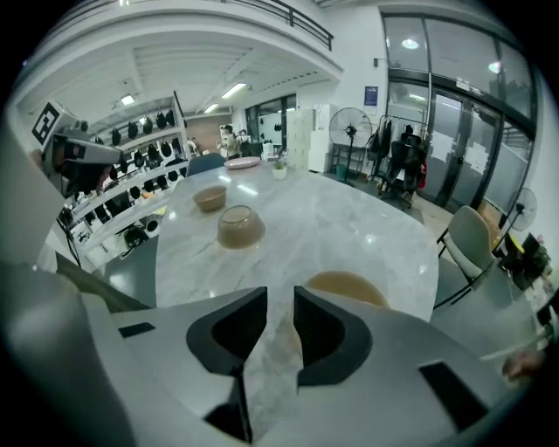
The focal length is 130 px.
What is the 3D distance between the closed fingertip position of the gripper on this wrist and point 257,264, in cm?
13.0

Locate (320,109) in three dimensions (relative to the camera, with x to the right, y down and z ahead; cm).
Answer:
(97.6, -277.3, 256.6)

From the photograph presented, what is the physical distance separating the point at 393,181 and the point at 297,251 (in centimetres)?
225.5

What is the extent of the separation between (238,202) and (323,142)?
3240mm

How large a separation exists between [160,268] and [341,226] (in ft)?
1.387

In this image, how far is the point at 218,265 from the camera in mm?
228

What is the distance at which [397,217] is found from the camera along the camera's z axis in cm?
32.2

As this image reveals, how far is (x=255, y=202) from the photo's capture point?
1.355ft

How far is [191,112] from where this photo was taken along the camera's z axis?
403.7 centimetres

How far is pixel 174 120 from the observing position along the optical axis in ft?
4.303

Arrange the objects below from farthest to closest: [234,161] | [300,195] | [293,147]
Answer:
[293,147]
[234,161]
[300,195]

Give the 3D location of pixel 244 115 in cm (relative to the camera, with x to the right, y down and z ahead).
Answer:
(-164.1, -507.7, 512.5)

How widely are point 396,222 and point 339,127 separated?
353.2cm

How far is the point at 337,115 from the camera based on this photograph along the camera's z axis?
100.85 inches

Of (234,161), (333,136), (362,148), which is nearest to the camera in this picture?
(234,161)

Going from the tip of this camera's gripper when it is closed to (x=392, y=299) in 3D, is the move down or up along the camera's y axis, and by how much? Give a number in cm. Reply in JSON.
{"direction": "down", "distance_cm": 6.9}

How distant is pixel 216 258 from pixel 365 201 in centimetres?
47.0

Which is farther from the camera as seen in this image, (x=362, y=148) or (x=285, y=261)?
(x=362, y=148)

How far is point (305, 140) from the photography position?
3176mm

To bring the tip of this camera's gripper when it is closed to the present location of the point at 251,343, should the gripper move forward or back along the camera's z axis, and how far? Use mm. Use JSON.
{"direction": "back", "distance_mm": 30}

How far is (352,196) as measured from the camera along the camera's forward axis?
42.9 centimetres

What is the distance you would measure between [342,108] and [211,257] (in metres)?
3.952

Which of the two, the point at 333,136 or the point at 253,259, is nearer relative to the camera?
the point at 253,259

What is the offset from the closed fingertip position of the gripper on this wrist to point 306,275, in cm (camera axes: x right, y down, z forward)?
(5.0, 3.3, 10.3)

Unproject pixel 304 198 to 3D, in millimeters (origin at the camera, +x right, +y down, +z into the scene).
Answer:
(80, -81, 424)

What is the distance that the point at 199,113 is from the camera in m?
4.254

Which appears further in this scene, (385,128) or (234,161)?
(385,128)
